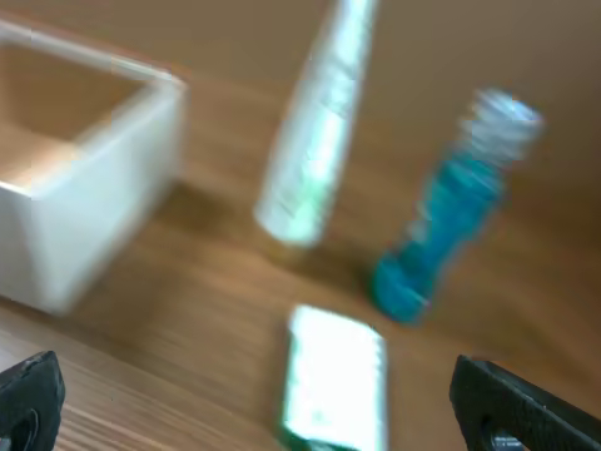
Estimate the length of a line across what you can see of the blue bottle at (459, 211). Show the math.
Real span ≈ 4.1 cm
Opposite edges: (426, 191), (481, 224)
Span in pixels = √((481 − 426)² + (224 − 191)²) = 64 px
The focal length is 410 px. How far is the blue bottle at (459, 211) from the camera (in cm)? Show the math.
Depth = focal length × real span ÷ span in pixels = 410 × 4.1 ÷ 64 = 26.3 cm
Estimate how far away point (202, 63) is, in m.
0.604
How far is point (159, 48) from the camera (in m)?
0.611
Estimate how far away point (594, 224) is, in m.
0.506
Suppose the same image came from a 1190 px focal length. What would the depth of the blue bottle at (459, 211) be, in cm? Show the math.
Depth = focal length × real span ÷ span in pixels = 1190 × 4.1 ÷ 64 = 76.2 cm
